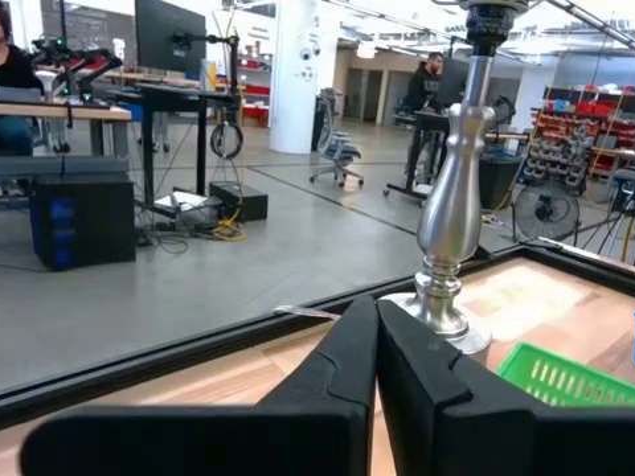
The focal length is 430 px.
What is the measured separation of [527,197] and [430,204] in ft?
9.224

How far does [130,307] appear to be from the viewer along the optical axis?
64.42 inches

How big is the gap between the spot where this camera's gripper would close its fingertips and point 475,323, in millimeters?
334

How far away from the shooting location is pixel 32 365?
4.233ft

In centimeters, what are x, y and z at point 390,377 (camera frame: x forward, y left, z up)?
(8.6, -1.5, -2.8)

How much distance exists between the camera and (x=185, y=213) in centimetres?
247.6

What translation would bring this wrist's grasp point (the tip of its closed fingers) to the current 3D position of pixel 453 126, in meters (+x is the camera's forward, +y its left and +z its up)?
(0.248, -0.100, 0.114)

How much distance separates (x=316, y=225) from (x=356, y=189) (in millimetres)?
949

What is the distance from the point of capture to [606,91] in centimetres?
338.5

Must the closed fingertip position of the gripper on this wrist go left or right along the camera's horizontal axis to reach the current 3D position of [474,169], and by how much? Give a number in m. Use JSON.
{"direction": "right", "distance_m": 0.120}

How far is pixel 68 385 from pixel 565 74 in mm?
4349

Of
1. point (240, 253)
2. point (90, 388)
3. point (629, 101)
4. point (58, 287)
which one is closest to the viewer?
point (90, 388)

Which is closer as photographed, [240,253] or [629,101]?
[240,253]

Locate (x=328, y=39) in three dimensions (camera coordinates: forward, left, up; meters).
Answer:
(3.787, -0.103, 1.759)

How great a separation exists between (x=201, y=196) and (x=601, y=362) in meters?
2.526

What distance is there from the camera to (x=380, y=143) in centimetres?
406.7

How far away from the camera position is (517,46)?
3701 mm

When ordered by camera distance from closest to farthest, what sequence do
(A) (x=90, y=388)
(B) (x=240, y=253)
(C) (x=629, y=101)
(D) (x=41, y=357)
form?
(A) (x=90, y=388) → (D) (x=41, y=357) → (B) (x=240, y=253) → (C) (x=629, y=101)

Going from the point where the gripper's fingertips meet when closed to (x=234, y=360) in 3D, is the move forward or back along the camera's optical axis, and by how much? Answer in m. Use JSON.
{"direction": "forward", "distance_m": 0.277}

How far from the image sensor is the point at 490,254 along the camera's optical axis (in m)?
0.665

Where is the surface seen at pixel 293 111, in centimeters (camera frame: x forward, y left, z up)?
(390.0, 21.7, 114.3)

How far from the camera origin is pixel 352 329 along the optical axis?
85 millimetres

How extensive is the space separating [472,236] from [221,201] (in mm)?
2421

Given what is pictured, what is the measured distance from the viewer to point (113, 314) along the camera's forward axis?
1582 millimetres

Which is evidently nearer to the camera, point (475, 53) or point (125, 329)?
point (475, 53)

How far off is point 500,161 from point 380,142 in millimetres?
1218
